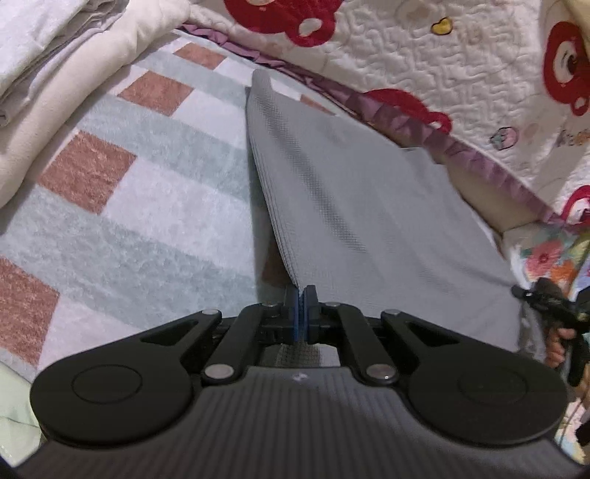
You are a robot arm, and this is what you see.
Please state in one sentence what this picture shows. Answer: The picture shows a black gripper in front of a piece of grey fabric lying on a checked cover, with other bedding around it.
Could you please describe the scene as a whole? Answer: A grey cloth lies on a surface covered with a checked pattern in brown, white and grey-blue, with a black gripper in the foreground. A white quilted cover with red cartoon designs and a purple ruffled edge lies behind it, and pale folded fabric is at the upper left. At the right edge, a hand is visible beside a black device.
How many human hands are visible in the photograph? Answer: One hand
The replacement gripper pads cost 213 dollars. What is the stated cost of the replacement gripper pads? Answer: 213 dollars
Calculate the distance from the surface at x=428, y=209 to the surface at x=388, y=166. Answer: That's roughly 95 millimeters.
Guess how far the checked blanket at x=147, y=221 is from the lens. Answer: It's roughly 182 millimeters from the lens.
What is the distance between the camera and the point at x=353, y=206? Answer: Somewhere near 293 millimeters.
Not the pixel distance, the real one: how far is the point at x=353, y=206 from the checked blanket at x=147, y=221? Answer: 205 millimeters
